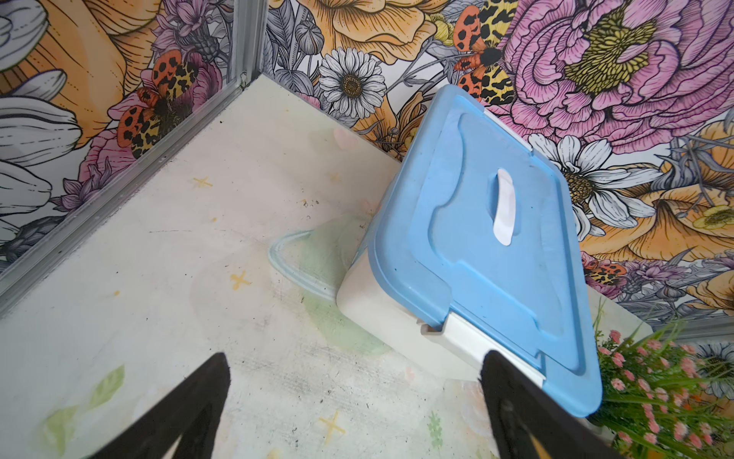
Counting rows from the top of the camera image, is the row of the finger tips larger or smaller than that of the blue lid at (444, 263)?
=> larger
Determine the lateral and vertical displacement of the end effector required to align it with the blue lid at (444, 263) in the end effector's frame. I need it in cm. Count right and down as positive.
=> (7.1, 3.8)
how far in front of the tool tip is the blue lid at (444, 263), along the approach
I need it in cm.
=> 11.4
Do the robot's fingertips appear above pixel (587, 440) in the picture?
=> yes
